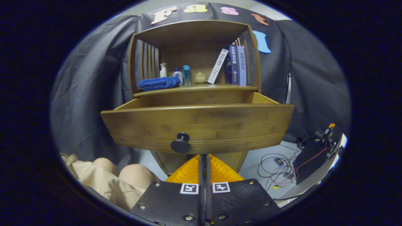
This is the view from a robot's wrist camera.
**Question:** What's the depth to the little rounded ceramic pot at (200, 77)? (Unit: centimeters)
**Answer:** about 55.9 centimeters

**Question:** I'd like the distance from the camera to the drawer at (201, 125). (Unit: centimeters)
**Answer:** about 20.8 centimeters

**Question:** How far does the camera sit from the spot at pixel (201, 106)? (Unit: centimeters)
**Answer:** about 18.8 centimeters

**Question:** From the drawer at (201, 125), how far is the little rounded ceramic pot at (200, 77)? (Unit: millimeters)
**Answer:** about 452 millimeters

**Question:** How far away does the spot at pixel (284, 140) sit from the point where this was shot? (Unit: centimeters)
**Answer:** about 108.0 centimeters

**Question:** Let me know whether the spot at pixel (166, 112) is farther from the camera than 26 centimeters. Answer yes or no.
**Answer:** no

